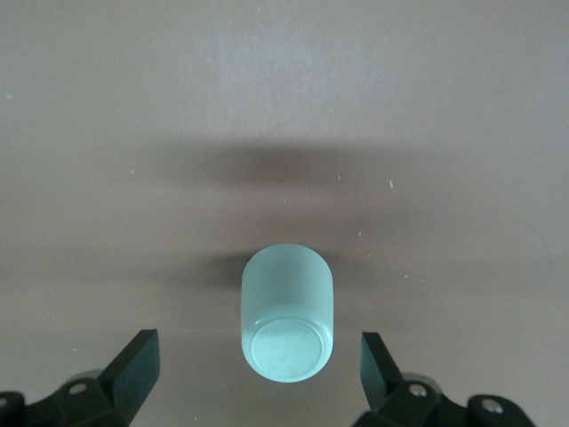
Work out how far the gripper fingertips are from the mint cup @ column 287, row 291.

5.6 centimeters

